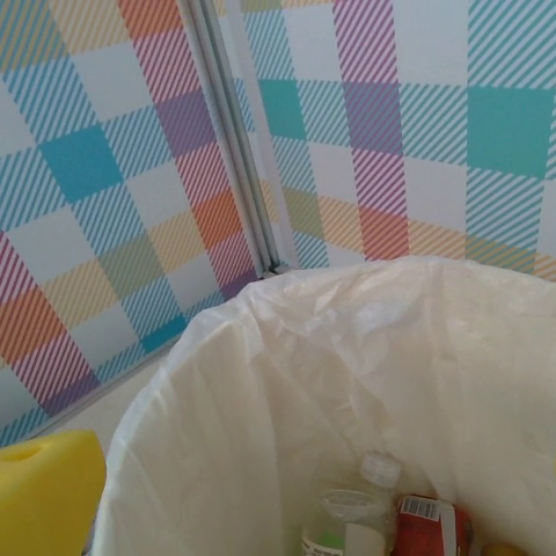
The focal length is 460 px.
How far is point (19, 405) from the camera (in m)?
0.675
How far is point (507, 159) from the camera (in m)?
0.474
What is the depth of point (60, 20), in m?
0.565
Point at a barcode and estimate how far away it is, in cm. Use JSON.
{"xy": [412, 506], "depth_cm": 39.6}
